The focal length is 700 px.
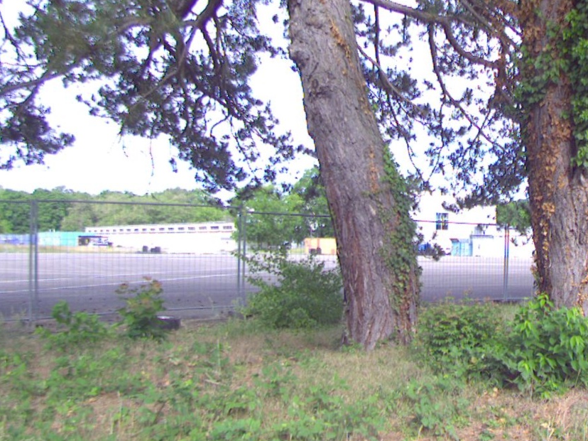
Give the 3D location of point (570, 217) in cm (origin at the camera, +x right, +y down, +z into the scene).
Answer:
(238, -3, 579)

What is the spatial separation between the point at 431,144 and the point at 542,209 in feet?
21.1

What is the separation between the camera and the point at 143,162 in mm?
13371

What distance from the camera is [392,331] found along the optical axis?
7137 mm

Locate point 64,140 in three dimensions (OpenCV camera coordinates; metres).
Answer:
(-3.55, -1.20, 12.03)

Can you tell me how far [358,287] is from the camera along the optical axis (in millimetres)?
7194

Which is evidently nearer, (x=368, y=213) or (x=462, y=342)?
(x=462, y=342)

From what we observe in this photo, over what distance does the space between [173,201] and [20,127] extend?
260 centimetres

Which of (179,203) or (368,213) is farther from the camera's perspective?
(179,203)

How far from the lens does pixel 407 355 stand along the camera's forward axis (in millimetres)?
6479

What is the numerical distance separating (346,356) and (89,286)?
56.3ft

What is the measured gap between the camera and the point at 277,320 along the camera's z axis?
37.2 feet

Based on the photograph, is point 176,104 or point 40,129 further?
point 176,104

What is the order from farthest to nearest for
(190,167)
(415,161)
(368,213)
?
(190,167) → (415,161) → (368,213)

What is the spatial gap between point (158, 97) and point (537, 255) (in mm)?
8962

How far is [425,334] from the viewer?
252 inches

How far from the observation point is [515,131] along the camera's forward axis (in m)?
6.43

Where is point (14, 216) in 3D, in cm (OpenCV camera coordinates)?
(-418, -3, 1171)

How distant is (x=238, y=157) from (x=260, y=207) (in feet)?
8.65

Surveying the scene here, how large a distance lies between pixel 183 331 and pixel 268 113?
495 cm

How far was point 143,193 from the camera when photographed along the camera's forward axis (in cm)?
1348

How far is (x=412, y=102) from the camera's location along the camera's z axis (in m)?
12.1

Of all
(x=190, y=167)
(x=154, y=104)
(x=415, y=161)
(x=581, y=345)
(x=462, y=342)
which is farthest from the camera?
(x=190, y=167)
